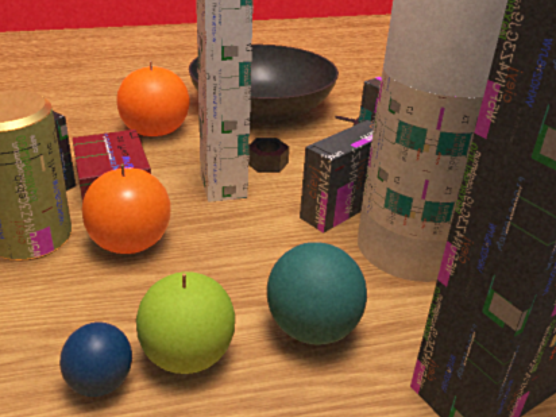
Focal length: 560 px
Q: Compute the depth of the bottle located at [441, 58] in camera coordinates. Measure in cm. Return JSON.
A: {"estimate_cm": 35.2}
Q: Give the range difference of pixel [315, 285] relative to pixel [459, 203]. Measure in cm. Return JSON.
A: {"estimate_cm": 6.5}
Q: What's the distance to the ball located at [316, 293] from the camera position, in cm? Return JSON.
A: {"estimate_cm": 35.3}
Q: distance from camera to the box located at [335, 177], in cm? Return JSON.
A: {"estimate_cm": 46.7}
